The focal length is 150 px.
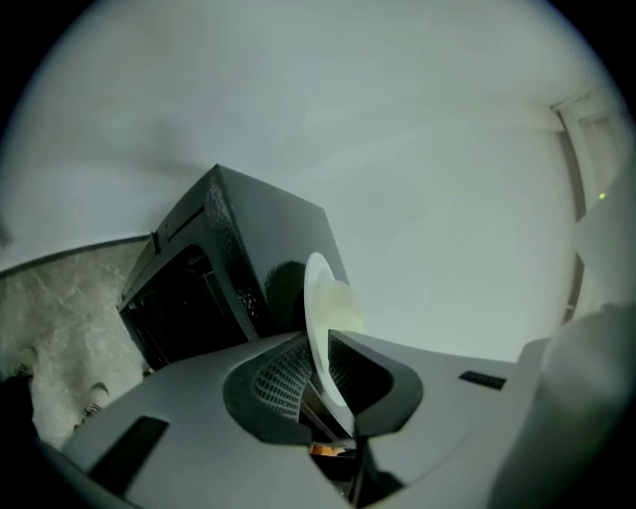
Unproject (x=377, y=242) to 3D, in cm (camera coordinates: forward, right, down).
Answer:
(48.2, 19.3, -4.4)

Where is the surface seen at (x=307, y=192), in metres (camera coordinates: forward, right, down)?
(0.468, -0.039, -0.206)

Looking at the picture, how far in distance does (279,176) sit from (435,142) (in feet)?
1.806

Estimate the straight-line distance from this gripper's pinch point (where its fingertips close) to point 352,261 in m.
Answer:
0.409

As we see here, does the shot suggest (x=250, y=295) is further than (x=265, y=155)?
No

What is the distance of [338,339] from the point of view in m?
0.091

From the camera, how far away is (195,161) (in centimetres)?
35.1

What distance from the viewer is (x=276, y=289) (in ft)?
0.361

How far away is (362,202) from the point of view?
45.8 cm

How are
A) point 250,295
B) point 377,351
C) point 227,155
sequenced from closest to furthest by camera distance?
point 377,351 → point 250,295 → point 227,155

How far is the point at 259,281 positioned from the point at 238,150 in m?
0.504

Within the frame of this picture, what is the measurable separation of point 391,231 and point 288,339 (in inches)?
18.74

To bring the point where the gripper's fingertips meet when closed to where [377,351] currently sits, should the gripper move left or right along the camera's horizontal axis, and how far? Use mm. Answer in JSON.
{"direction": "right", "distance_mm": 22}

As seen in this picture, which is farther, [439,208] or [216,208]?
[439,208]

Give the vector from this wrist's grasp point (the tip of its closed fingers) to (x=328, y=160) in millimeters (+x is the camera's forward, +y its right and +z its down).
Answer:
(321, 21, -356)

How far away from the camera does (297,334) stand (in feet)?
0.326

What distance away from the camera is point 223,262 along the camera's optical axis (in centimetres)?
8.0

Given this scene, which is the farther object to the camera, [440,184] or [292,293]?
[440,184]

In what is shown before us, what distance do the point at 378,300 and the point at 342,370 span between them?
498 mm

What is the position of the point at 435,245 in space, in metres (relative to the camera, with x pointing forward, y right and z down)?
(0.458, 0.416, -0.037)

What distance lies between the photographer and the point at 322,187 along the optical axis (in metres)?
0.458

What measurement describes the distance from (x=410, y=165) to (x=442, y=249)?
315 millimetres

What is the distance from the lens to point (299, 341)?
9.1cm

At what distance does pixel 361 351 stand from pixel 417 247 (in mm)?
517

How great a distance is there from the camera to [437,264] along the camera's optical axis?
0.476 meters

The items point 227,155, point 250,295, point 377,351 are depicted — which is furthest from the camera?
point 227,155

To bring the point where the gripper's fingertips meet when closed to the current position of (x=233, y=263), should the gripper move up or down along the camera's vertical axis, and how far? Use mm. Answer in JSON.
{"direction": "up", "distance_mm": 48}
